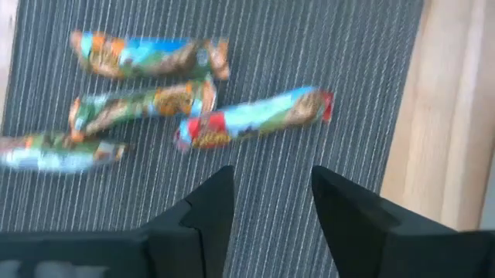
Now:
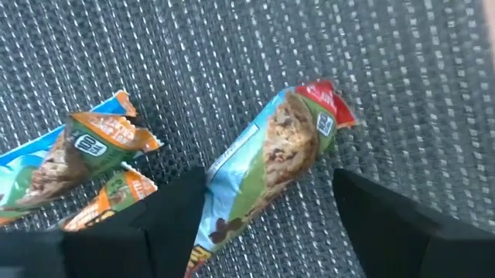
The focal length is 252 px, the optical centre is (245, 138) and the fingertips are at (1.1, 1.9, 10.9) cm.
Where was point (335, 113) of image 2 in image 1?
[325, 110]
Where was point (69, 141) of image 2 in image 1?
[194, 48]
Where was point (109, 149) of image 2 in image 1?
[207, 63]
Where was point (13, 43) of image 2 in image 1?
out of view
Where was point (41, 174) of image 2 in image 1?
[169, 58]
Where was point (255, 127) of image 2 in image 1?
[289, 96]
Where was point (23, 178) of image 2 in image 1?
[154, 57]
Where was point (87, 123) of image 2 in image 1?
[207, 43]
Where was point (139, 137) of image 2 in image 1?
[222, 64]
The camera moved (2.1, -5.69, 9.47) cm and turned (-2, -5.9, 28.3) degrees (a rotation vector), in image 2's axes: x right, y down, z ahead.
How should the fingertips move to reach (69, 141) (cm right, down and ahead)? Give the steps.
Same point in image 1: (194, 48)
Lens distortion: small
Without the rotation = (194, 48) rotated by (2, 5.9, -28.3) degrees = (181, 69)
Disparity in x = 181 − 69 = 112 px
Pixels from centre = 181 − 245 = -64 px
Depth = (focal length × move right − pixels from centre × move ahead) / disparity = (252 × 2.1 − (-64) × 9.47) / 112 = (529.2 − (-606.08)) / 112 = 1135.28 / 112 = 10.1 cm
Right of the camera = (x − centre x) × depth / focal length = (69 − 245) × 10.1 / 252 = -7.1 cm
Down from the camera = (y − centre y) × depth / focal length = (141 − 138) × 10.1 / 252 = 0.1 cm
Offset = (right, down, depth) − fingertips = (-7.1, 0.1, 10.1) − (1.1, 1.9, 10.9) = (-8.2, -1.8, -0.8) cm
Between the fingers? no
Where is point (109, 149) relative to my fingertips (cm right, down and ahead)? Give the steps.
Same point in image 1: (207, 63)
Lens distortion: small
Without the rotation = (207, 63) rotated by (2, 5.9, -28.3) degrees = (199, 76)
Disparity in x = 199 − 109 = 90 px
Pixels from centre = 199 − 245 = -46 px
Depth = (focal length × move right − pixels from centre × move ahead) / disparity = (252 × 2.1 − (-46) × 9.47) / 90 = (529.2 − (-435.62)) / 90 = 964.82 / 90 = 10.7 cm
Right of the camera = (x − centre x) × depth / focal length = (109 − 245) × 10.7 / 252 = -5.8 cm
Down from the camera = (y − centre y) × depth / focal length = (149 − 138) × 10.7 / 252 = 0.5 cm
Offset = (right, down, depth) − fingertips = (-5.8, 0.5, 10.7) − (1.1, 1.9, 10.9) = (-6.9, -1.4, -0.2) cm
Between the fingers? no
